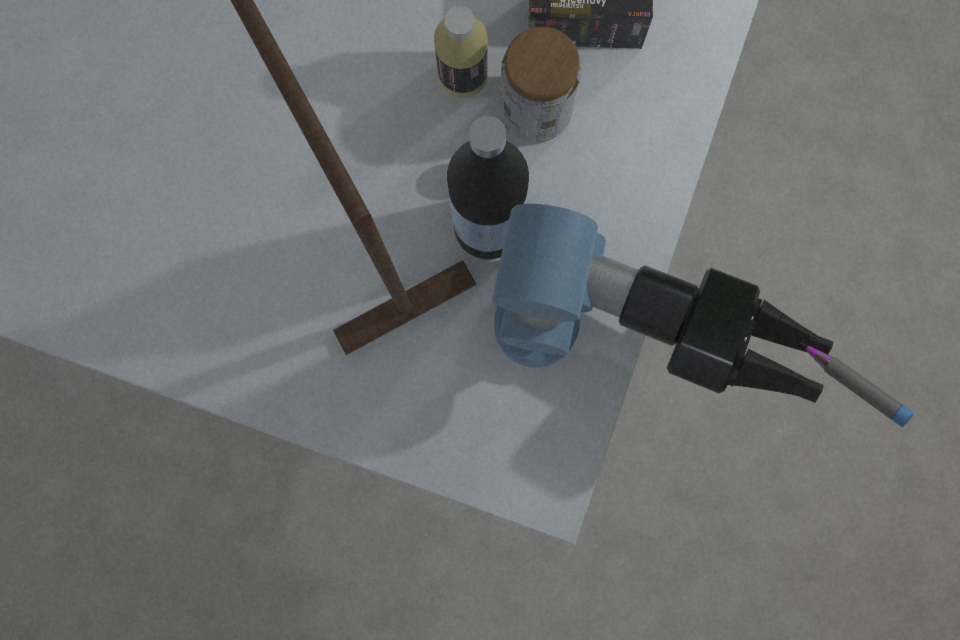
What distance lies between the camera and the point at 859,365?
1774 mm

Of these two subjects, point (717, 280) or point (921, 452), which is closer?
point (717, 280)

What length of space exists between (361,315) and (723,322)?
38.0 cm

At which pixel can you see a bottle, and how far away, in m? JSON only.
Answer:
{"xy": [461, 53], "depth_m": 1.034}

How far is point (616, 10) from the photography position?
1.068m

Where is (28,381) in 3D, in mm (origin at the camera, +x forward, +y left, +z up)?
(1784, 797, -109)

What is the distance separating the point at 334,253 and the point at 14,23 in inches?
18.15

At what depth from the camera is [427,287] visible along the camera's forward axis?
1092mm

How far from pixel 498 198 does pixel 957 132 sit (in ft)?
4.214

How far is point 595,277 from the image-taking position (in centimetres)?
100.4

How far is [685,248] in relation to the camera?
5.937 feet

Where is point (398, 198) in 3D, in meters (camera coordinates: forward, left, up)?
(1.121, 0.090, 0.135)

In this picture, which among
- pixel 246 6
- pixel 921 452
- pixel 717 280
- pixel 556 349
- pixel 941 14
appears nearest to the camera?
pixel 246 6

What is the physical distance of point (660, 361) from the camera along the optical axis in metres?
1.778

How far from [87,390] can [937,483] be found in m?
1.489

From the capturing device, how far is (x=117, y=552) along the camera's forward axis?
1.736m

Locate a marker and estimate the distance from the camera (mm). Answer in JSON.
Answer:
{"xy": [861, 387], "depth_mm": 972}

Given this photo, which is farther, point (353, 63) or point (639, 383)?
point (639, 383)

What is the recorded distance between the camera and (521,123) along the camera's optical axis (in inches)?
42.41
